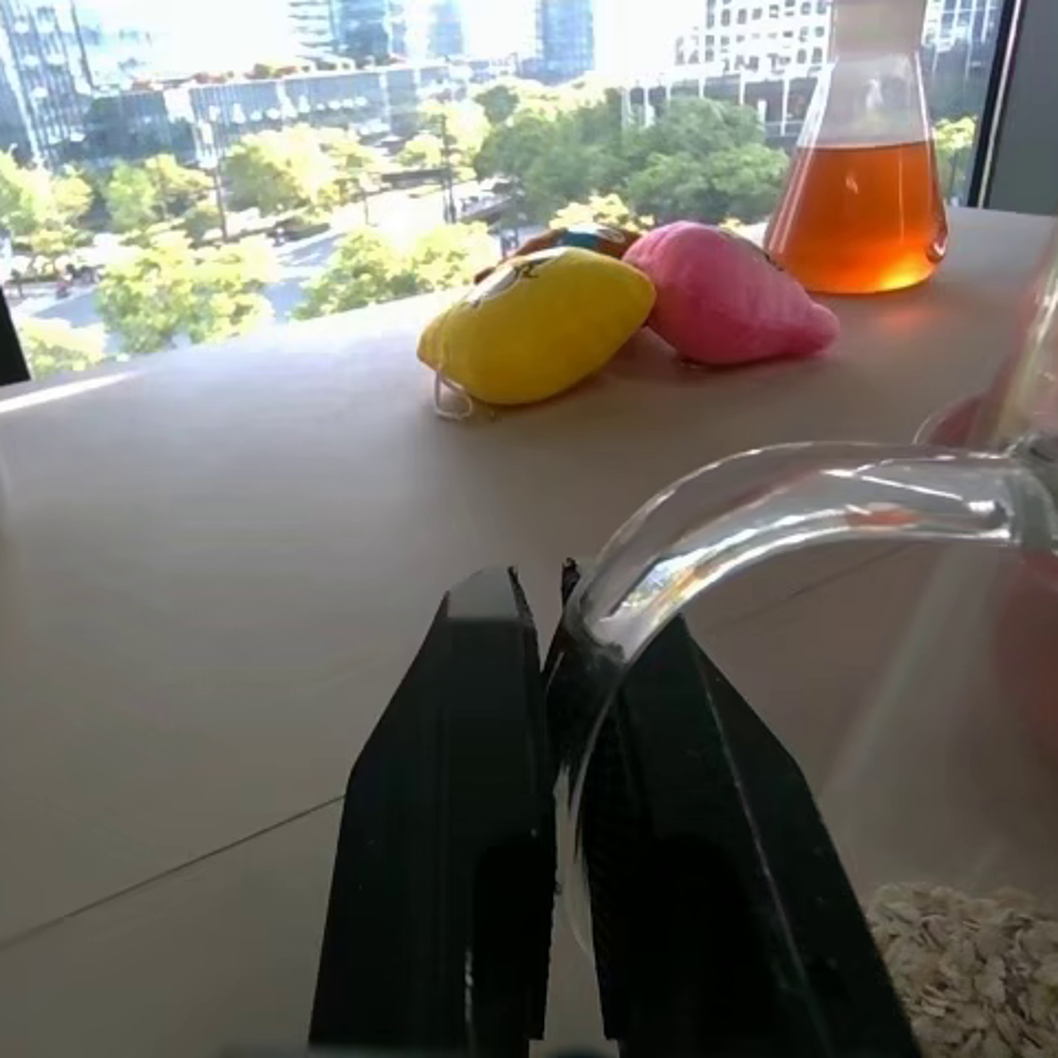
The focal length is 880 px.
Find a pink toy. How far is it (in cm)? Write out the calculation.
Pixel: (726, 292)
Endpoints: (644, 236), (784, 358)
Apparent size = √((784 − 644)² + (358 − 236)²) = 186 px
True size ≈ 9.1 cm
Distance from the camera = focal length × true size ÷ apparent size = 880 × 9.1 ÷ 186 = 43.1 cm
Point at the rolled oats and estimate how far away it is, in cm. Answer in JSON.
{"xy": [1003, 970], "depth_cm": 15.1}
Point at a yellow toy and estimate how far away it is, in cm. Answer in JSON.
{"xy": [538, 322], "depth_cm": 39.5}
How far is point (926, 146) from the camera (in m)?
0.489
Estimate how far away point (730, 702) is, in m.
0.072
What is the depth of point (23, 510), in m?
0.382
